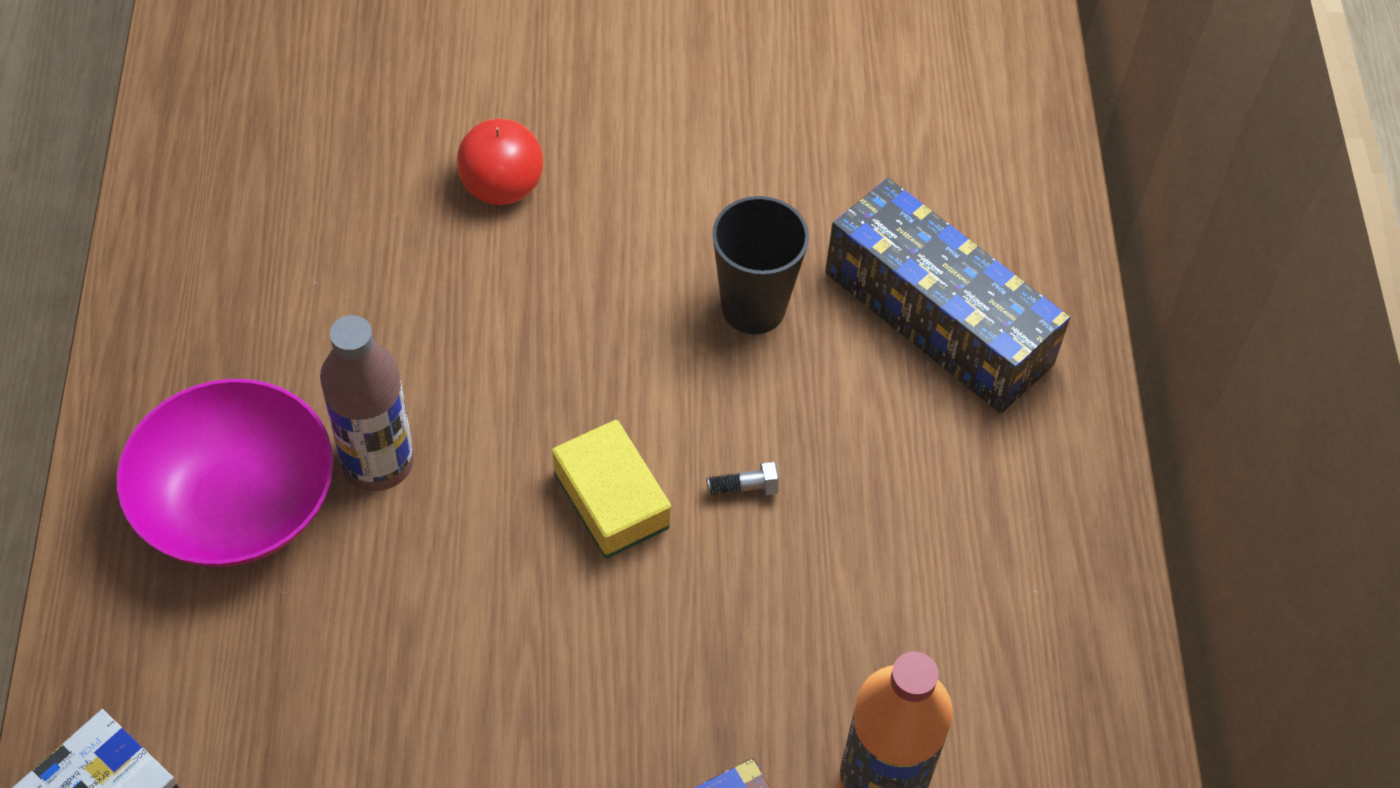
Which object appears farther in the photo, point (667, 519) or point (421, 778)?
point (667, 519)

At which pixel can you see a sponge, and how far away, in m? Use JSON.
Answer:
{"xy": [611, 488], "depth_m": 1.530}

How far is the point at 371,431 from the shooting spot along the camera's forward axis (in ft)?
4.888

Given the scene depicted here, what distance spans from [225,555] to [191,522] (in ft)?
0.153

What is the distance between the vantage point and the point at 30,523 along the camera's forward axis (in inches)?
88.64

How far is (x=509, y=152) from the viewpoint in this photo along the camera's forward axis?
65.72 inches

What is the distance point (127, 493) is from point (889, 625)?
0.594 m

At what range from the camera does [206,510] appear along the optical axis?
1548mm

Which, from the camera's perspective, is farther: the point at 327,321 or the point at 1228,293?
the point at 327,321

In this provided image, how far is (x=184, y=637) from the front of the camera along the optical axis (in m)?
1.494

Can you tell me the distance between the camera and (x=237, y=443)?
62.10 inches

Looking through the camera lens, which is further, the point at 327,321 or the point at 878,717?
the point at 327,321

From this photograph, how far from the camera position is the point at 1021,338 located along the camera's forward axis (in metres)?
1.577

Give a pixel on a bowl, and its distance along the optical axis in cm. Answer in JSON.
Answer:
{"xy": [225, 472], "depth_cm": 156.6}

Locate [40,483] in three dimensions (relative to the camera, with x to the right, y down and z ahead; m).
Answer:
(-0.761, 0.103, 2.279)

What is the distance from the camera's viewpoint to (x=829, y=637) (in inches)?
59.50

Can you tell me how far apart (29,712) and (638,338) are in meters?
0.560

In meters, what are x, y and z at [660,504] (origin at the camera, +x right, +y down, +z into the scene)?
(-0.031, 0.085, 1.524)

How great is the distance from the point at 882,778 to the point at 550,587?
12.39 inches
